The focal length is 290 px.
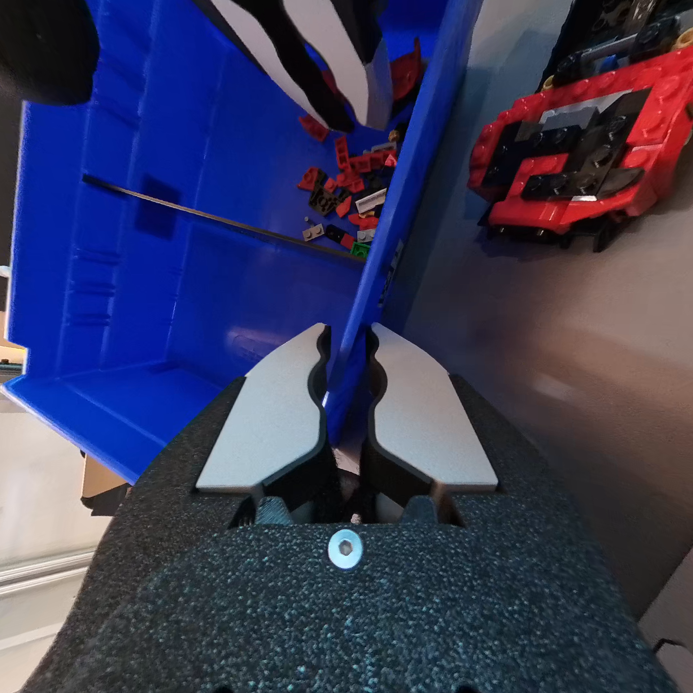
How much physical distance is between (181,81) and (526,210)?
253mm

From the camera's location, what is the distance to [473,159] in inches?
5.09

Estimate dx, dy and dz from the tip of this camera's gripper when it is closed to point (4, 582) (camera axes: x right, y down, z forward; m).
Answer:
(-4.338, 2.993, 3.540)

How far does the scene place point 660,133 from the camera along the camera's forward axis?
80mm

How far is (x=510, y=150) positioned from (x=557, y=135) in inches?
0.79

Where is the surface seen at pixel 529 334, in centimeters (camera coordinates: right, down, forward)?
(7.8, -0.5, 12.4)

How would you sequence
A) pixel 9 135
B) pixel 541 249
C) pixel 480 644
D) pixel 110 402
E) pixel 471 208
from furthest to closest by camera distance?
pixel 9 135
pixel 110 402
pixel 471 208
pixel 541 249
pixel 480 644

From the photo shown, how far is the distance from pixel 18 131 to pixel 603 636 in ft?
1.450

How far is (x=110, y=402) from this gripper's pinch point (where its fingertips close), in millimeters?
174

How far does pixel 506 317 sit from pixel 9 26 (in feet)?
0.585

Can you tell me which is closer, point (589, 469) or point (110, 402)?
point (589, 469)

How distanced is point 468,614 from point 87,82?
0.156 metres

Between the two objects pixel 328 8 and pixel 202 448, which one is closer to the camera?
pixel 202 448

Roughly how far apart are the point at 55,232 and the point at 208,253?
9.2cm

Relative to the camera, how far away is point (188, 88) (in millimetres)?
214

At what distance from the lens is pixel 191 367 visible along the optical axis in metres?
0.260

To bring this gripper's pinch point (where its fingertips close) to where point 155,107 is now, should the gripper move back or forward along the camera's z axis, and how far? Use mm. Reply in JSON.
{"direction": "forward", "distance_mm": 58}

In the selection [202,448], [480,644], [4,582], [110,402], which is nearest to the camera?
[480,644]

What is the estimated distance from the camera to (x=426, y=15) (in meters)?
0.156

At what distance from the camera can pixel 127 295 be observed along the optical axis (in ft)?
0.750

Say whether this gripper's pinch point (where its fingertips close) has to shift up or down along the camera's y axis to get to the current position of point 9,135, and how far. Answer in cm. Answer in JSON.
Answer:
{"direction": "up", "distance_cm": 17.1}

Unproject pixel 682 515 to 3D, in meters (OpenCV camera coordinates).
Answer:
(0.096, 0.048, 0.083)

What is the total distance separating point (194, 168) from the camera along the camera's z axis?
9.33 inches

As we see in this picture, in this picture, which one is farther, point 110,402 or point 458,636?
point 110,402

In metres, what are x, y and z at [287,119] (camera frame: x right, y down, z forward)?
(-0.043, -0.166, 0.213)

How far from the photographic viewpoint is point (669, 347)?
0.090 meters

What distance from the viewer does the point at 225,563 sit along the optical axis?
0.158ft
